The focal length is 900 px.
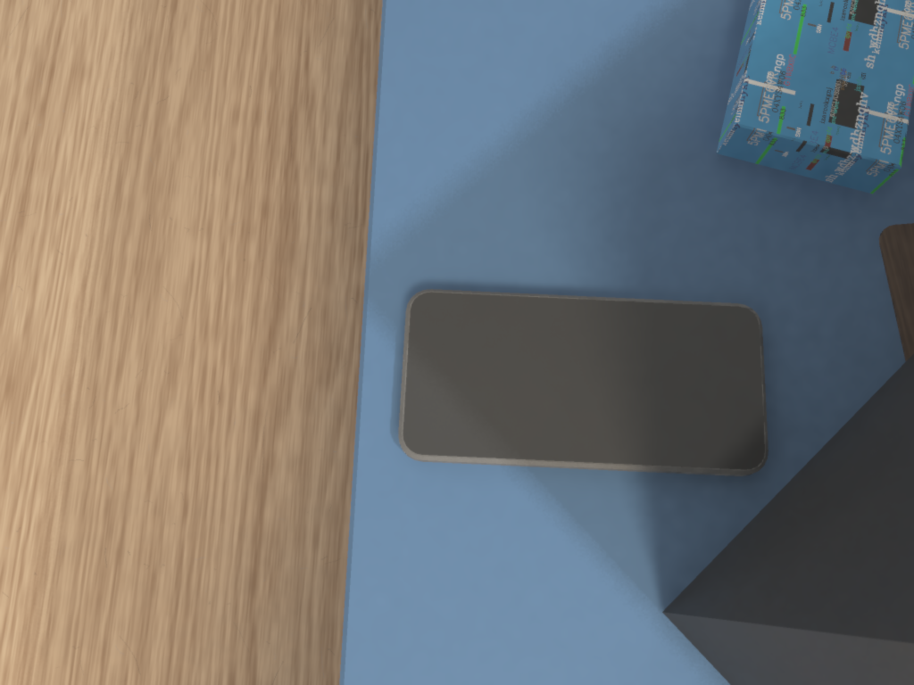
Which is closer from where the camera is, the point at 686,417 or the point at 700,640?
the point at 700,640

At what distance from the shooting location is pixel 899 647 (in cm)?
17.6

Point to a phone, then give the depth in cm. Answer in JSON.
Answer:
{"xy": [583, 383], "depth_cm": 37.8}

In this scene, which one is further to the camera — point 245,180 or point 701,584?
point 245,180

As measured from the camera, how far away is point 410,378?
378 mm

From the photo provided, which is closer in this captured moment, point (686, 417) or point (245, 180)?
point (686, 417)

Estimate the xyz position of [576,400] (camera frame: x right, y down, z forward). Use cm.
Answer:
(5.0, 2.5, 37.6)

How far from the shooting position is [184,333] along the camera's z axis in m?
1.050

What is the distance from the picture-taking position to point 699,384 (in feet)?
1.243

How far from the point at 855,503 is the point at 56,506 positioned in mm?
928

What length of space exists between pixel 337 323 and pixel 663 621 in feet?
2.435

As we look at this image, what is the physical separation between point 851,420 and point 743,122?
0.446 feet

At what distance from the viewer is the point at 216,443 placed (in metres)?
1.017

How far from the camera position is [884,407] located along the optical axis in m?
0.349

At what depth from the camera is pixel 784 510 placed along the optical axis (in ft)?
1.114

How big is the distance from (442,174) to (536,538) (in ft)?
0.552

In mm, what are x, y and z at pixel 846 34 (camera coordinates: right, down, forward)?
(175, -138, 402)

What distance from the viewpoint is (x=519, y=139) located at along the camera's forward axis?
417 millimetres
